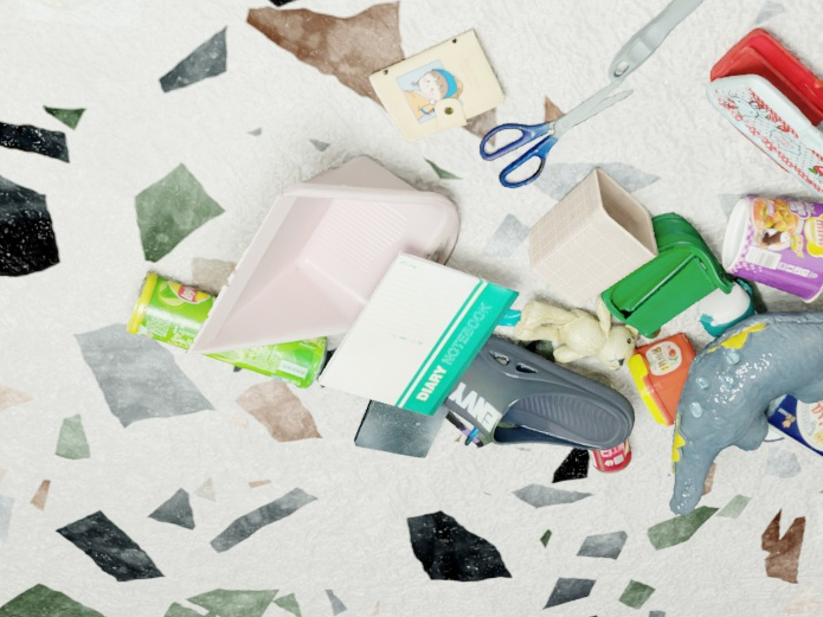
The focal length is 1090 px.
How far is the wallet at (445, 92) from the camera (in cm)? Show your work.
Edge pixels: (387, 113), (492, 66)
Physical span: about 11.5 cm
Span in the image = sqrt((492 - 387)^2 + (113 - 66)^2) = 115 px
Distance = focal length * physical span / span in the image = 1090 * 11.5 / 115 = 109.0 cm
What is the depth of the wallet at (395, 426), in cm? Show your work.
Edge pixels: (360, 421), (437, 434)
Physical span: about 9.8 cm
Span in the image = sqrt((437 - 360)^2 + (434 - 421)^2) = 78 px
Distance = focal length * physical span / span in the image = 1090 * 9.8 / 78 = 136.9 cm
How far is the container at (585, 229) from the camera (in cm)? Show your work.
Edge pixels: (545, 285), (636, 200)
Physical span: about 13.4 cm
Span in the image = sqrt((636 - 545)^2 + (285 - 200)^2) = 125 px
Distance = focal length * physical span / span in the image = 1090 * 13.4 / 125 = 116.8 cm
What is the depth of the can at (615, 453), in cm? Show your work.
Edge pixels: (605, 375), (609, 472)
Physical span: about 12.2 cm
Span in the image = sqrt((609 - 605)^2 + (472 - 375)^2) = 97 px
Distance = focal length * physical span / span in the image = 1090 * 12.2 / 97 = 137.1 cm
